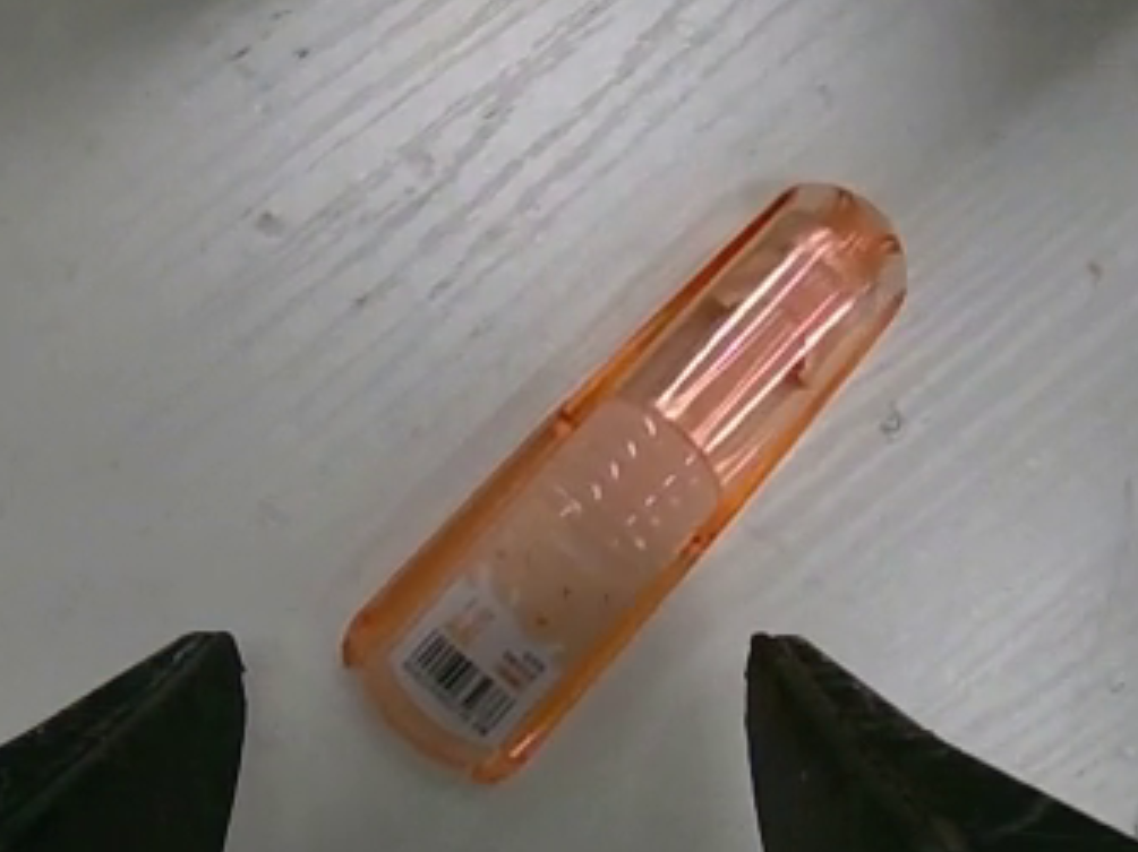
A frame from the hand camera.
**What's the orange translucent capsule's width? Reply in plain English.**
That'd be about 0.025 m.

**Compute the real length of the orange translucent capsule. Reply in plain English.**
About 0.084 m, I think.

